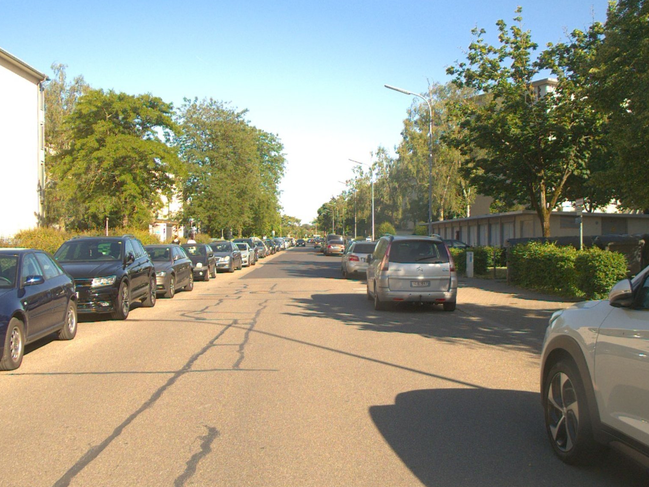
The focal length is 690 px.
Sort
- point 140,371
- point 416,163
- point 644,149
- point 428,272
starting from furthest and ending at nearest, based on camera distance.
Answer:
point 416,163 → point 644,149 → point 428,272 → point 140,371

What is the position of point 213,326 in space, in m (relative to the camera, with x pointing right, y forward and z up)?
(-1.94, 12.01, -1.38)

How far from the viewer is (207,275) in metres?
26.8

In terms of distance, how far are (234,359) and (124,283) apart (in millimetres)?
5627

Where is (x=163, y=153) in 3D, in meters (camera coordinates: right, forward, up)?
(-9.87, 41.73, 5.28)

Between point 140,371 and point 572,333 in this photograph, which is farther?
point 140,371

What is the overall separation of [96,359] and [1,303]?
139cm

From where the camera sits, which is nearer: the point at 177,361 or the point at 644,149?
the point at 177,361

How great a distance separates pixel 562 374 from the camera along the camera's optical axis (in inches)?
198

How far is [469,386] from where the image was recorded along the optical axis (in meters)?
7.25

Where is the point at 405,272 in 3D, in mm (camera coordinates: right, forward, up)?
(1715, 14760, -582)

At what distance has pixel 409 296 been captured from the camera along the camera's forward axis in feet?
48.2

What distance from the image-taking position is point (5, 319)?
309 inches

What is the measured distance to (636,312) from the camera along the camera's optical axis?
4207mm

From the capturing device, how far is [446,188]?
6923 centimetres

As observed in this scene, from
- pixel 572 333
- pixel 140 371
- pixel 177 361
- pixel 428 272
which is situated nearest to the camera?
pixel 572 333

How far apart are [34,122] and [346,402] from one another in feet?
148

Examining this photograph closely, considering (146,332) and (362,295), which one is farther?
(362,295)

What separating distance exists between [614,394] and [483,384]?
3.12 meters

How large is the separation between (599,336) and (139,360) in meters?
5.97

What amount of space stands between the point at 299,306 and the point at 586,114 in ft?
55.1

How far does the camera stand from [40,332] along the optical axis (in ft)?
29.5

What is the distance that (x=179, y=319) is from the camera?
13150mm
